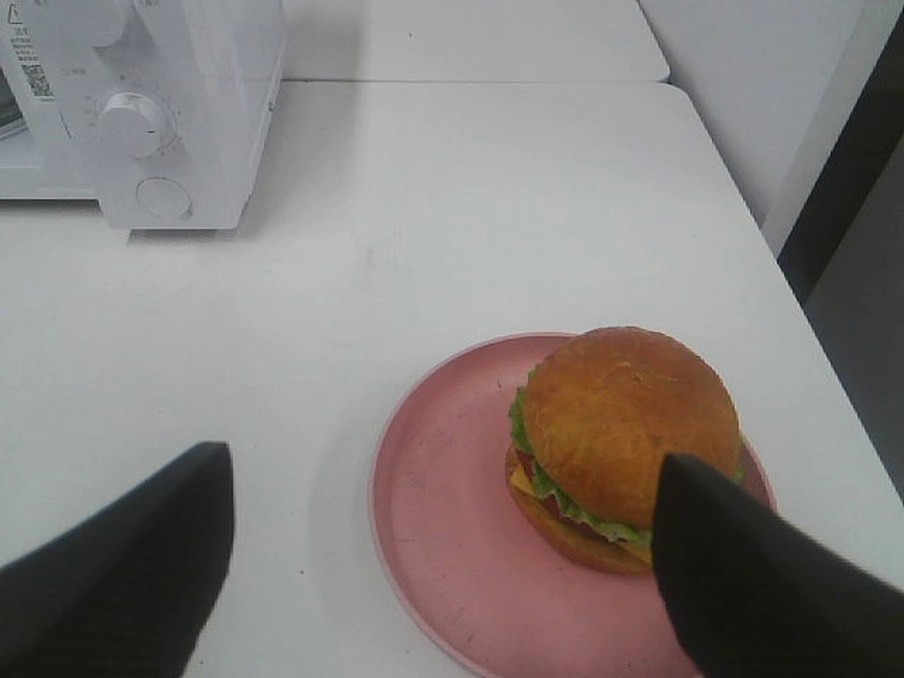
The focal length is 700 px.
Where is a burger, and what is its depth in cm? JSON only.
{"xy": [620, 447], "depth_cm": 30.7}
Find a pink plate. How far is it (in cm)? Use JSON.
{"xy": [439, 521], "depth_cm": 37.4}
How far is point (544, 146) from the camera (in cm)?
62.8
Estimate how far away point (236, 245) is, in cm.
53.2
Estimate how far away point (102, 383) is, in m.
0.443
